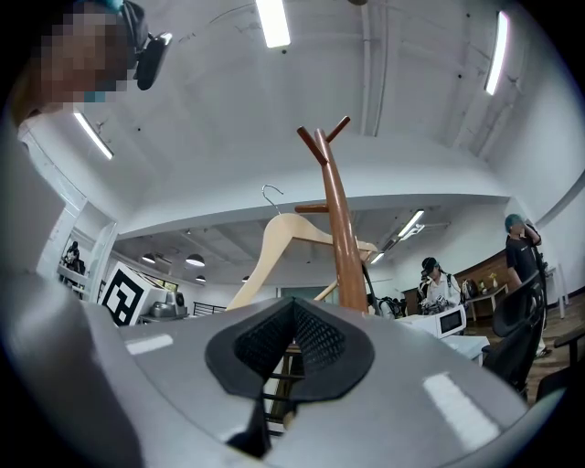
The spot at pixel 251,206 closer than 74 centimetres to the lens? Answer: no
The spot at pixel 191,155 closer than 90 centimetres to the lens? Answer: no
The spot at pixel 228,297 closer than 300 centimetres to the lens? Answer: no
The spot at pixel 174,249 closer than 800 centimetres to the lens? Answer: yes
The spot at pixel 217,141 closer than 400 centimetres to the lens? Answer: yes
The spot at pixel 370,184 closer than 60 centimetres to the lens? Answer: no
